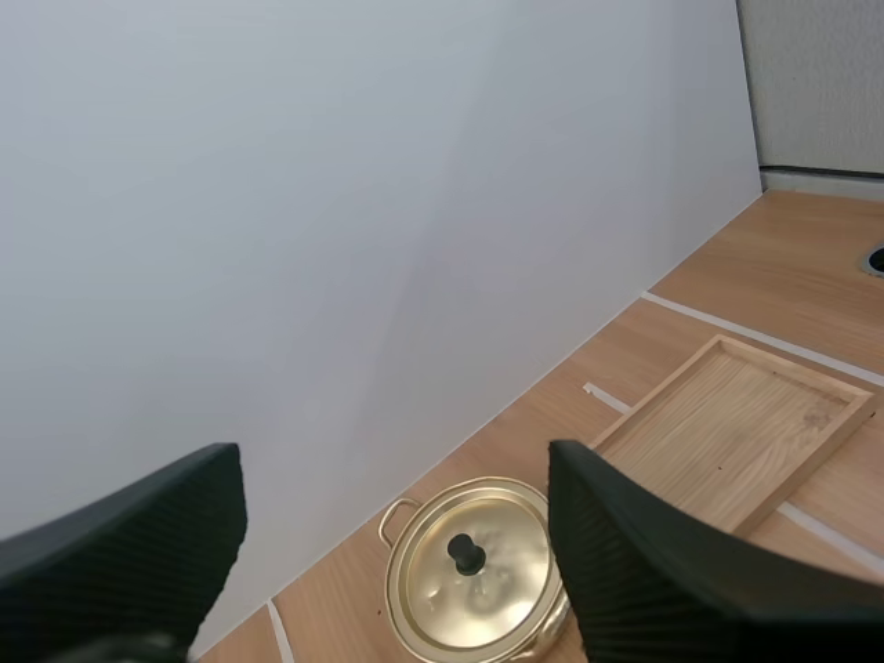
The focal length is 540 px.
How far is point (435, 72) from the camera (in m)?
0.50
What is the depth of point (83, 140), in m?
0.39
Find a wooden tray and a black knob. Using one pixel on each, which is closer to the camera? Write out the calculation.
Wooden tray: pixel (741, 424), depth ~ 52.0 cm
Black knob: pixel (467, 555), depth ~ 44.2 cm
Compare the depths: 44.2 < 52.0
Closer: black knob
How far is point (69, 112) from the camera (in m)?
0.38
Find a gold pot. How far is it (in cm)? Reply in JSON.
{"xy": [474, 593], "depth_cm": 43.8}
